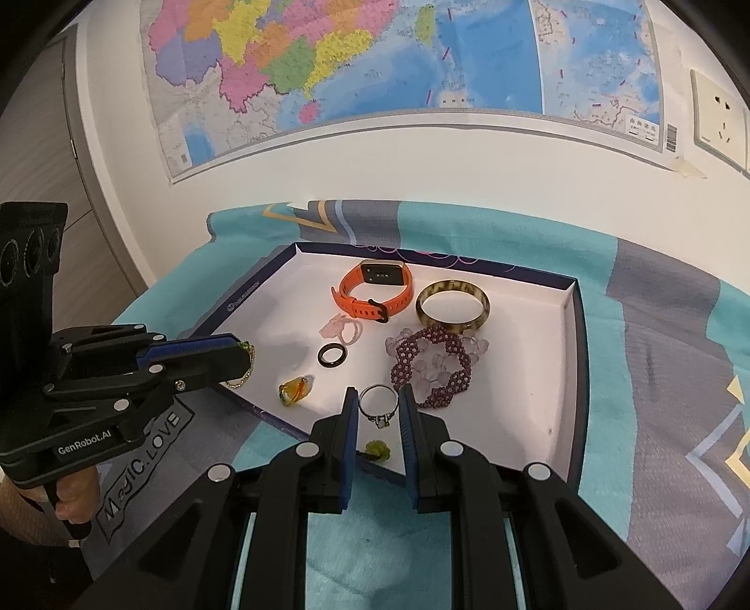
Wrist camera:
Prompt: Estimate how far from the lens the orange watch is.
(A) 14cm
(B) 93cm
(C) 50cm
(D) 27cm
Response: D

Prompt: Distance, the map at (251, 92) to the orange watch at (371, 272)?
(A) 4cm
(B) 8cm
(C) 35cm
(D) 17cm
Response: C

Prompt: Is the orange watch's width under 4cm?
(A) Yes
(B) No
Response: B

